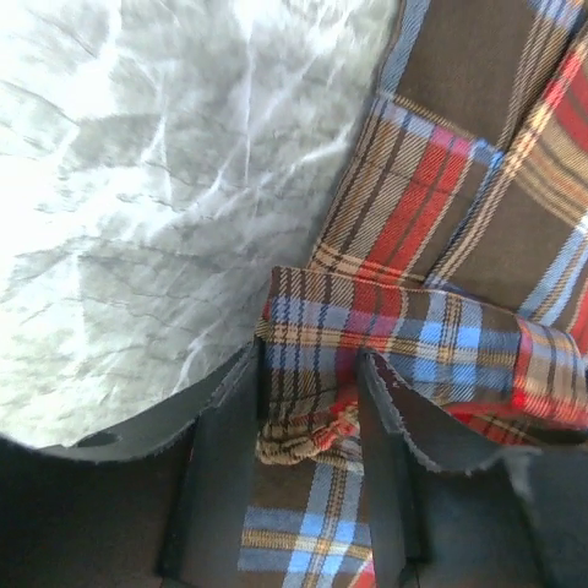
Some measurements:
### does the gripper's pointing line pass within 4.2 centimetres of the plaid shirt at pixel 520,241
No

